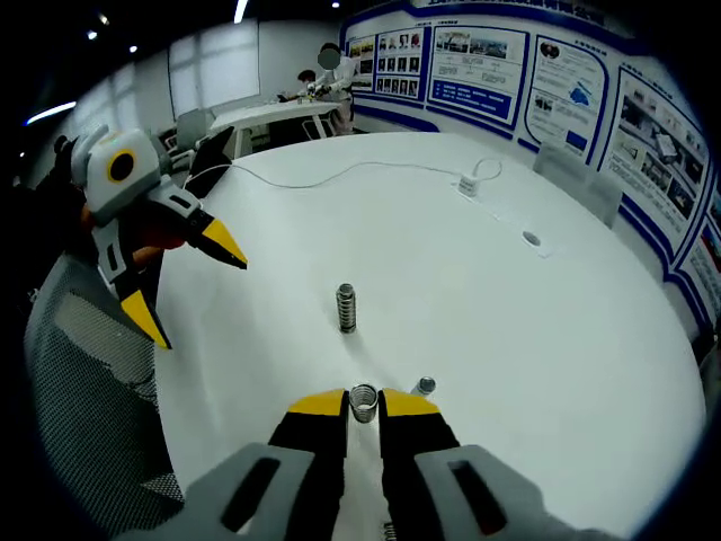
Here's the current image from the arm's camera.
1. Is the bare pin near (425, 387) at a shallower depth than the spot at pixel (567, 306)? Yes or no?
yes
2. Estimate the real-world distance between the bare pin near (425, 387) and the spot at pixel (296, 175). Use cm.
49.2 centimetres
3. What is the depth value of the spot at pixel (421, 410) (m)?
0.078 metres
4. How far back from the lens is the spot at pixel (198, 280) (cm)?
26.1 centimetres
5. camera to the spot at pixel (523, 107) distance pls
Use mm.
1300 millimetres
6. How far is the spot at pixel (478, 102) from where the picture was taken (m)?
1.659 metres
